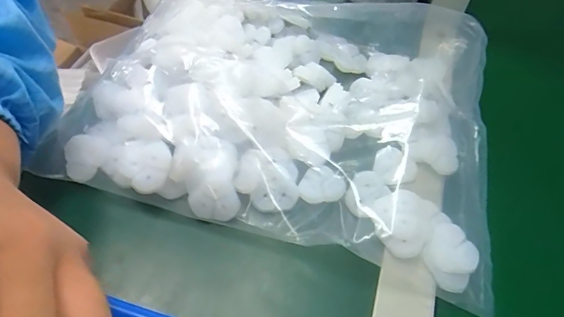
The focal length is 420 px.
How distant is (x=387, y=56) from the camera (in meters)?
0.43

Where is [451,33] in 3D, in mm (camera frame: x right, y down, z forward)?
(181, -135, 436)

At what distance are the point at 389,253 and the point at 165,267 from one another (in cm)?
16.7

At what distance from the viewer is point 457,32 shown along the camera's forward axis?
0.43 meters

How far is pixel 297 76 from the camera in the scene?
39.4 cm

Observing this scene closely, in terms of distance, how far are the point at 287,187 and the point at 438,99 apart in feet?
0.58

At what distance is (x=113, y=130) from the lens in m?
0.33

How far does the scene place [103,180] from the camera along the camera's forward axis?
329mm

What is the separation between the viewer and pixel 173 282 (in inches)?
12.52

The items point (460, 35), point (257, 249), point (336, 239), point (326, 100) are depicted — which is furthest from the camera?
point (460, 35)

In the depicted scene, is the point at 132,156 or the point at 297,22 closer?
the point at 132,156

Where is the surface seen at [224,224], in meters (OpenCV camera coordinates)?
(-0.043, 0.049, 0.316)

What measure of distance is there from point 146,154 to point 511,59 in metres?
0.56

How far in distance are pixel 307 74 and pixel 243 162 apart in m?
0.12

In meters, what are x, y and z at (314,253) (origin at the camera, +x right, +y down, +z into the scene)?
(0.024, 0.068, 0.304)

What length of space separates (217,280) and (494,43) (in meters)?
0.53

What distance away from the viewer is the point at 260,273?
1.031 ft

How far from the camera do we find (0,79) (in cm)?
23.9

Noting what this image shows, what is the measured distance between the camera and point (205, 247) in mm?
319

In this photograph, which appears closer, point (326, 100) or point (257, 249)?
point (257, 249)

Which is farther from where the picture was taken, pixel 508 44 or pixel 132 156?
pixel 508 44

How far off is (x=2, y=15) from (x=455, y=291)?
0.35 meters

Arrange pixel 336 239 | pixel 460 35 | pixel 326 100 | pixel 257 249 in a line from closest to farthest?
1. pixel 336 239
2. pixel 257 249
3. pixel 326 100
4. pixel 460 35
